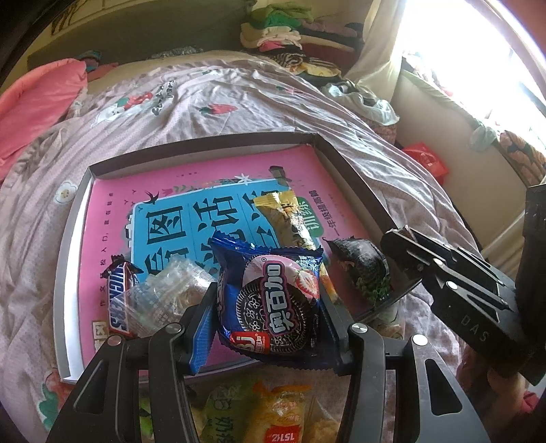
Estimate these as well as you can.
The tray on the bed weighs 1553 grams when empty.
Find which of the tray located at (x=358, y=184) and the point located at (x=273, y=292) lies farther from the camera. -> tray
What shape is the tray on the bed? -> Rectangular
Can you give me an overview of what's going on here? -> A black gripper is over a bed with a patterned sheet, where a pink-bottomed tray holds several packets. A dark blue shiny packet is near the gripper's jaws, and more colourful packets lie at the bottom of the view. Folded clothes are stacked in the background and bright light comes in at the upper right.
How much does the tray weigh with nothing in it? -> The empty tray weighs 1553 grams.
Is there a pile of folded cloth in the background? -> Yes, there is
